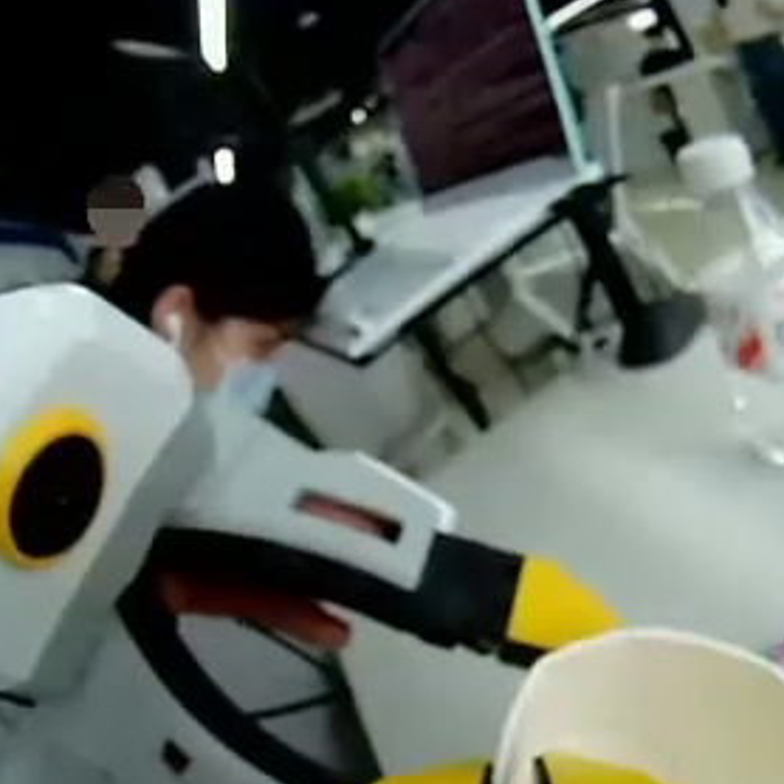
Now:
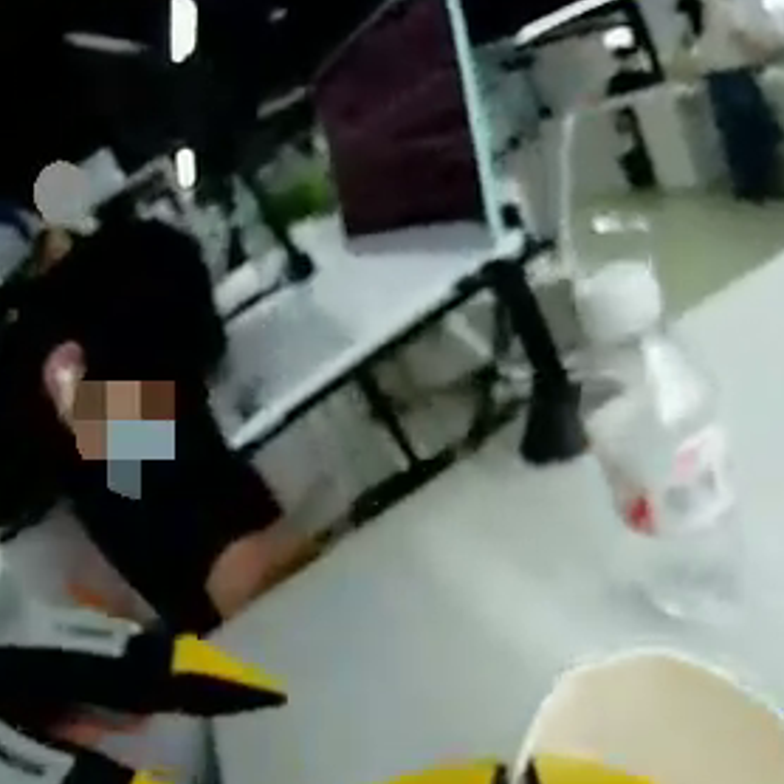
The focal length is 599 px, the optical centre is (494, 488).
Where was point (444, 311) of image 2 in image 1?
[534, 241]
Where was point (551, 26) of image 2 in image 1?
[576, 13]
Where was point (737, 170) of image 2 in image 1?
[776, 137]
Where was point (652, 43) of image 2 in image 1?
[679, 21]
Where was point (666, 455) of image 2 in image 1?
[771, 289]
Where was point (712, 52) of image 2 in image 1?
[739, 22]
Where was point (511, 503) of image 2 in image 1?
[616, 403]
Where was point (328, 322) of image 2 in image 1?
[422, 256]
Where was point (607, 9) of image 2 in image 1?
out of view
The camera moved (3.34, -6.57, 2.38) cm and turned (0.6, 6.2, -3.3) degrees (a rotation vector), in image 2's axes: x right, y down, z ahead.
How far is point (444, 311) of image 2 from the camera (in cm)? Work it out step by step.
In image 1: (534, 241)
Lens distortion: too large to triangulate
Estimated depth ≈ 41.7 cm
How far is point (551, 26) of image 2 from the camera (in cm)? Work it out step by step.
In image 1: (576, 13)
Lens distortion: too large to triangulate
Estimated depth ≈ 355.3 cm
